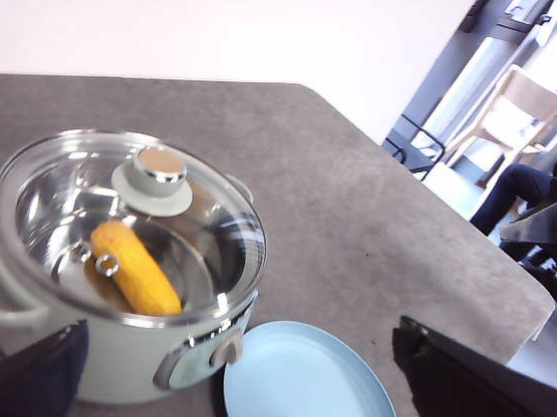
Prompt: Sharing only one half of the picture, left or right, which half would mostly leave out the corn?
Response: Right.

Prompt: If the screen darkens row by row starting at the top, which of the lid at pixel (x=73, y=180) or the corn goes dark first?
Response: The lid.

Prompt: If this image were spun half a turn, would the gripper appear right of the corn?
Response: No.

